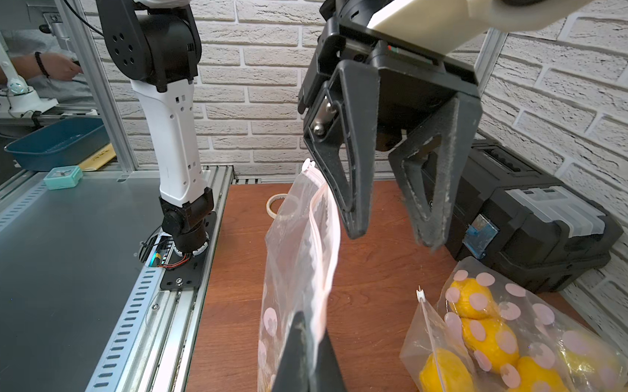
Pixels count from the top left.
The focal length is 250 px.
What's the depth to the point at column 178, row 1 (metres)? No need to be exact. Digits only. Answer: 0.25
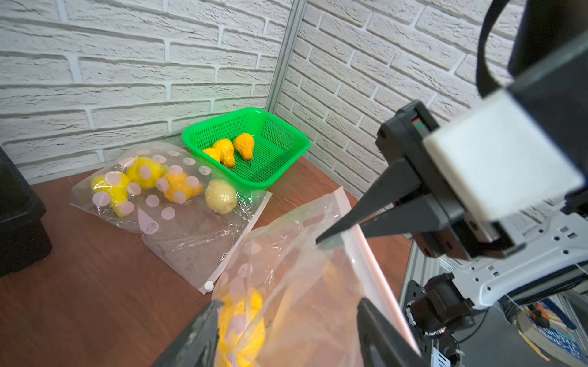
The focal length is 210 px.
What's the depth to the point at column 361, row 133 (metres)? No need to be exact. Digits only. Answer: 0.71
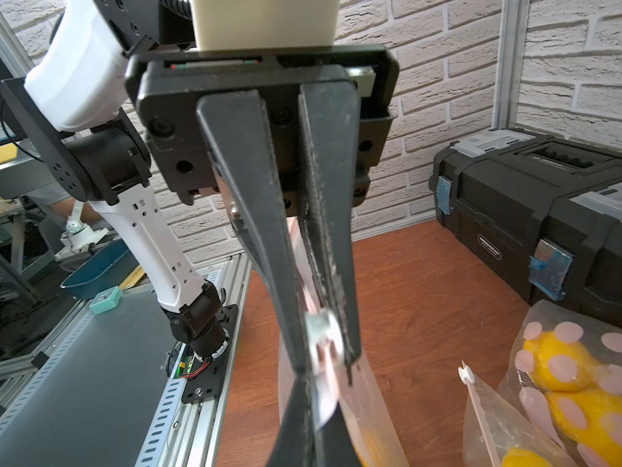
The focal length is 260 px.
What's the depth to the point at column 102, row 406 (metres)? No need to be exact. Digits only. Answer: 0.50
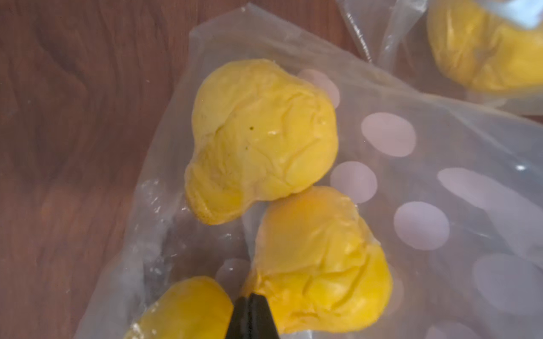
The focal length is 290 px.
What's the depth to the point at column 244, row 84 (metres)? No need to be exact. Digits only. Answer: 0.11
